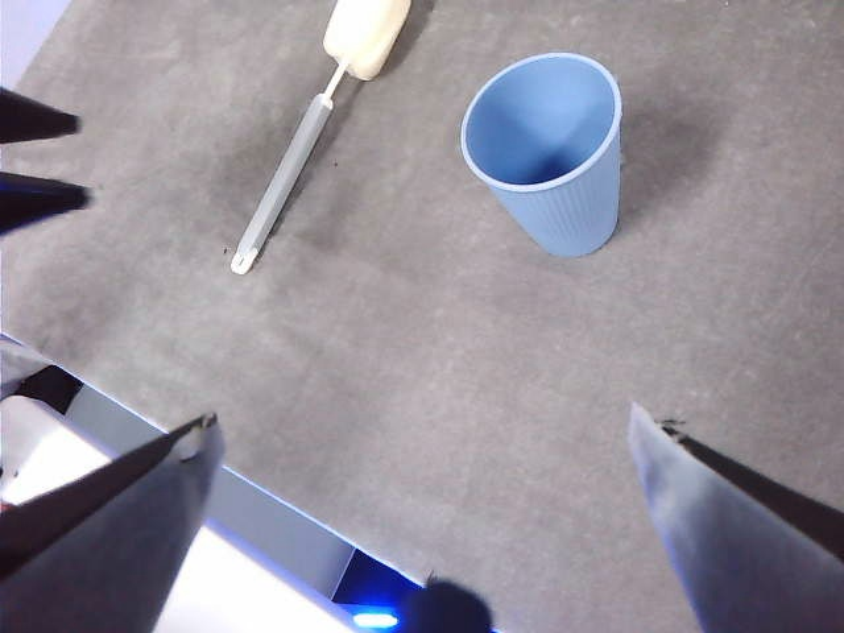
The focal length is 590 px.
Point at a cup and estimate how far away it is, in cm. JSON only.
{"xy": [547, 150], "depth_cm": 37.9}
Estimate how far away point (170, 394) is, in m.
0.478
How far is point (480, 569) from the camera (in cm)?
34.5
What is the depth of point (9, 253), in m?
0.630
